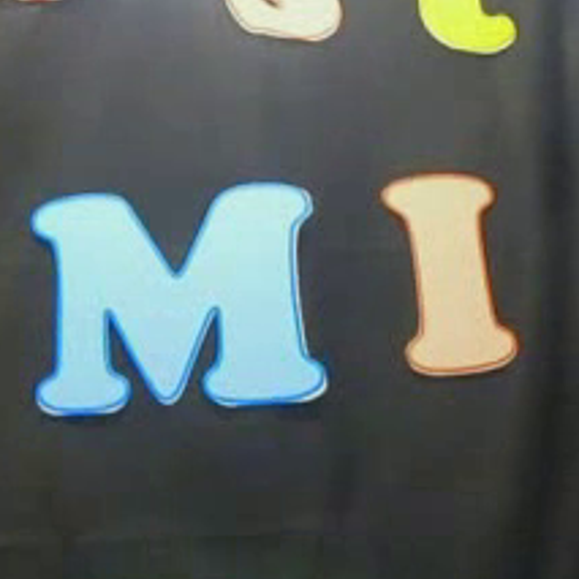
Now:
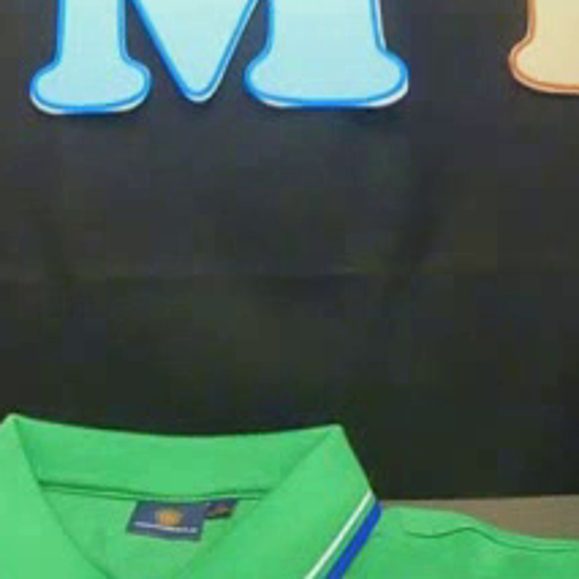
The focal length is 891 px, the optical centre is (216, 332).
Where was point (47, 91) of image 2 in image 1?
[49, 397]
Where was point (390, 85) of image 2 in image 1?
[313, 384]
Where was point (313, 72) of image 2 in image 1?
[254, 378]
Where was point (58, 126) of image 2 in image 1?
[58, 425]
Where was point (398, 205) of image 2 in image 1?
[325, 475]
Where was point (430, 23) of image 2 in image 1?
[342, 330]
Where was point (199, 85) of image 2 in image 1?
[167, 392]
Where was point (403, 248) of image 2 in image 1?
[335, 505]
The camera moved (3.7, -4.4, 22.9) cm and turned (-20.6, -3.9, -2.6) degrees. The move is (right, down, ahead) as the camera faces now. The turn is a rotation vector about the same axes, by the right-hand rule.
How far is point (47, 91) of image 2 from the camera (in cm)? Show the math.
In image 1: (49, 397)
Lens distortion: too large to triangulate
Depth by eye ≈ 80.2 cm
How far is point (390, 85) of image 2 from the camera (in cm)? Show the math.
In image 1: (313, 384)
Lens distortion: too large to triangulate
Depth by eye ≈ 80.2 cm
